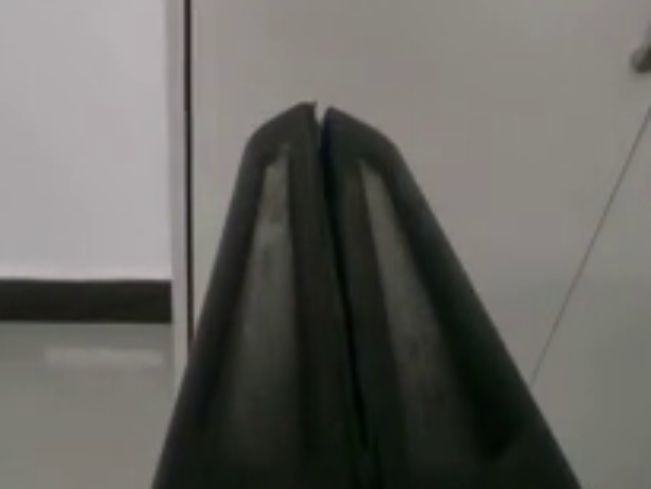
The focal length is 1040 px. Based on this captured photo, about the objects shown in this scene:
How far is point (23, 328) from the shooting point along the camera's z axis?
1083 mm

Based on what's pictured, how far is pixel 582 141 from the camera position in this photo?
56.3cm

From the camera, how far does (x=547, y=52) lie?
1.670 ft

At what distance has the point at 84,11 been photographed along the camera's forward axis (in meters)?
0.794

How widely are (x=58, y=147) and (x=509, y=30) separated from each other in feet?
1.715

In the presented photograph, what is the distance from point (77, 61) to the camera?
0.833m

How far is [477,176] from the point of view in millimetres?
575

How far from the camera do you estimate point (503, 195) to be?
59.0cm

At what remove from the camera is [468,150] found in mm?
557

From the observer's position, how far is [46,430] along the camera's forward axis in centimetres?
102.1

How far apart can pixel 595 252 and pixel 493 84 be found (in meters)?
0.167

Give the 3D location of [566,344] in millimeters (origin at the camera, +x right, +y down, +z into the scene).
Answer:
(160, 65, 721)

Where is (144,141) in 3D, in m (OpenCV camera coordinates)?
(-0.158, -0.091, 0.898)

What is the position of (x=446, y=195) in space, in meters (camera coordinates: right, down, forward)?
(0.065, -0.028, 0.583)
